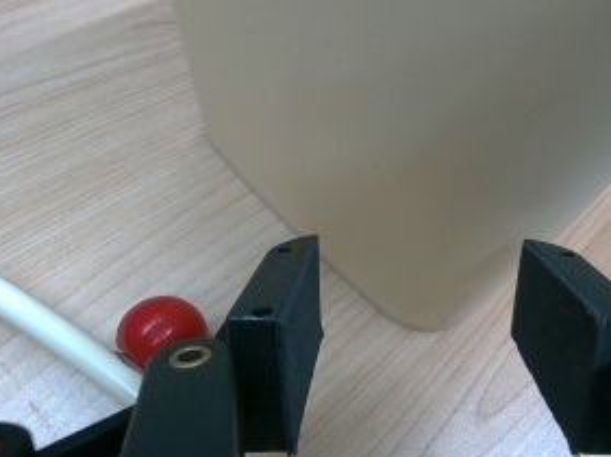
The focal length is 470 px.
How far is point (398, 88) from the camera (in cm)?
8.3
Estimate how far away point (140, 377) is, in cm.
12.8
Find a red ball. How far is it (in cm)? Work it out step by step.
Pixel: (164, 320)
Endpoints: (118, 346), (194, 309)
Size in pixels = √((194 − 118)² + (346 − 309)²) = 85 px
True size ≈ 2.3 cm
Distance from the camera = focal length × true size ÷ size in pixels = 470 × 2.3 ÷ 85 = 12.7 cm
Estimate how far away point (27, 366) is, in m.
0.14
